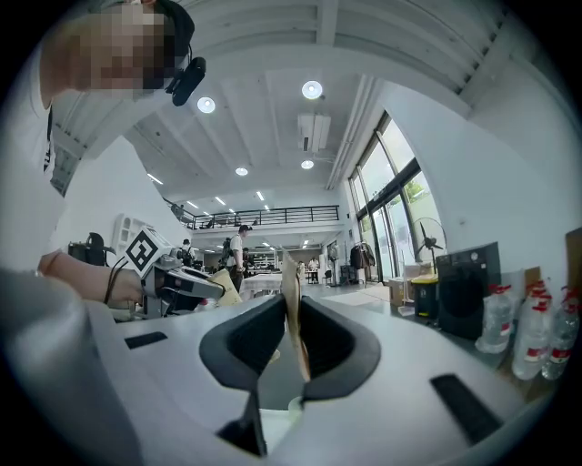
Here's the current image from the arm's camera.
**Depth check: is the point at (191, 203) in front of the point at (322, 208) from the camera's point of view?**
No.

**what is distance of the point at (299, 182) to the camera
Measure in metres.**
Around 6.35 meters.

**Using depth, how far is the point at (265, 202) from the point at (191, 203) (metres)?**
Around 4.96 meters.

**Checking: how far is the point at (265, 202) from my camera right now (metres)?**
Around 7.77 meters.

